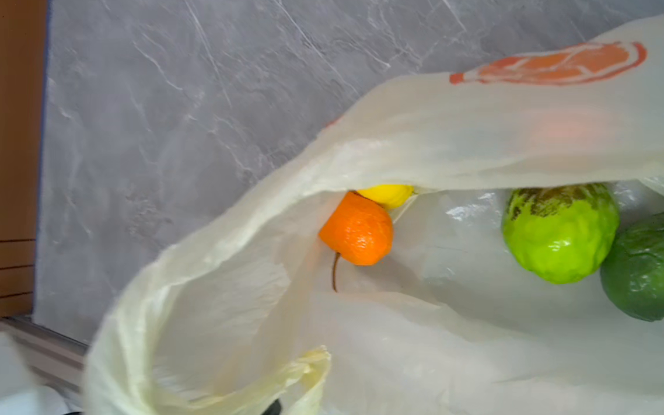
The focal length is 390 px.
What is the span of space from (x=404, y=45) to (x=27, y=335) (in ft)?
1.924

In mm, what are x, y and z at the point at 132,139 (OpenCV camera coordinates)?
(-221, -69, 491)

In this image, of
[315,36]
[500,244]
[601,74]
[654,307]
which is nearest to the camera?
[601,74]

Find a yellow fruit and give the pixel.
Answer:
(387, 194)

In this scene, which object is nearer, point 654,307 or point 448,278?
point 654,307

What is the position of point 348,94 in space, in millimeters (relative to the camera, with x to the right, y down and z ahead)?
(18, -96, 374)

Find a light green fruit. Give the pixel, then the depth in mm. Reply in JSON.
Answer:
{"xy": [559, 232], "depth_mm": 233}

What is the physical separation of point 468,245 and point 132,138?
39.1cm

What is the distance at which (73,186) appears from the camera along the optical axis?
533 millimetres

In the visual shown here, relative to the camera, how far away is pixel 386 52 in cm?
35.9

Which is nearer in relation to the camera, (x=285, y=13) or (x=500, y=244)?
(x=500, y=244)

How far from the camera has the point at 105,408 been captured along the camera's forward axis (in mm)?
117

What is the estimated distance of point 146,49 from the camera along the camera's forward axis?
480 millimetres

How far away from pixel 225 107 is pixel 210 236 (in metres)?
0.334

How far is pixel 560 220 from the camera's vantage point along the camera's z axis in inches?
9.15

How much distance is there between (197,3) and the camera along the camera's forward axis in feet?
1.475

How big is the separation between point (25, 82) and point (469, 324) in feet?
2.003

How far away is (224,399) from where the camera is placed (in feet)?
0.509

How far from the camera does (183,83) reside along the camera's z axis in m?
0.458
